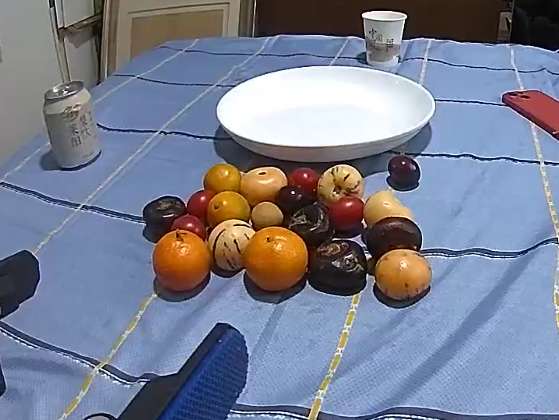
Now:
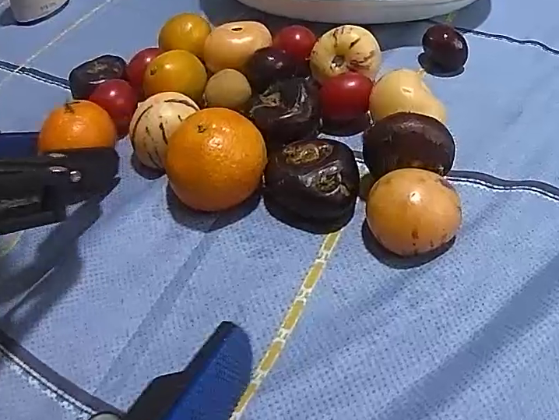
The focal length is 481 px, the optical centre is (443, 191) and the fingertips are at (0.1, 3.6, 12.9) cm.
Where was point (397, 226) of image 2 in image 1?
[395, 282]
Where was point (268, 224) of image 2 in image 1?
[314, 294]
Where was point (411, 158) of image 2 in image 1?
[397, 243]
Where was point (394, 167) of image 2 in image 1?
[387, 250]
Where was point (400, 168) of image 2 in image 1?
[391, 250]
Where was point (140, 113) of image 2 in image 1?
[216, 235]
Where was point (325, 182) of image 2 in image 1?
[348, 264]
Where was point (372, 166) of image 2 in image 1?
[373, 252]
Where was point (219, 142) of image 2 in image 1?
[282, 247]
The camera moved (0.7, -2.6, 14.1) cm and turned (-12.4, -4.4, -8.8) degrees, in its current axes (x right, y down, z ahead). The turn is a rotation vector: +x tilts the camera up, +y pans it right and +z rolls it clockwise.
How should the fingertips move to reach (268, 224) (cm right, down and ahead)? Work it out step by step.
Same point in image 1: (314, 294)
Lens distortion: small
With the camera's turn undone = (314, 294) rotated by (12.4, 4.4, 8.8) degrees = (349, 171)
Parallax in x = 349 - 268 = 81 px
Pixels from centre = 349 - 443 = -94 px
Depth = (focal length * move right - pixels from centre * move ahead) / parallax = (481 * 0.7 - (-94) * 14.1) / 81 = (336.7 - (-1325.4)) / 81 = 1662.1 / 81 = 20.5 cm
Right of the camera: about -7.9 cm
Down from the camera: about 1.5 cm
Offset = (right, down, depth) - fingertips = (-7.9, 1.5, 20.5) - (0.1, 3.6, 12.9) = (-8.0, -2.1, 7.6) cm
Is that point where the fingertips would close? no
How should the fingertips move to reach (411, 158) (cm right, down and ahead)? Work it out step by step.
Same point in image 1: (397, 243)
Lens distortion: too large to triangulate
Depth: about 20.9 cm
Right of the camera = (x - centre x) * depth / focal length = (411 - 443) * 20.9 / 481 = -1.4 cm
Down from the camera = (y - centre y) * depth / focal length = (158 - 191) * 20.9 / 481 = -1.4 cm
Offset = (right, down, depth) - fingertips = (-1.4, -1.4, 20.9) - (0.1, 3.6, 12.9) = (-1.5, -5.0, 8.0) cm
Is that point where the fingertips would close? no
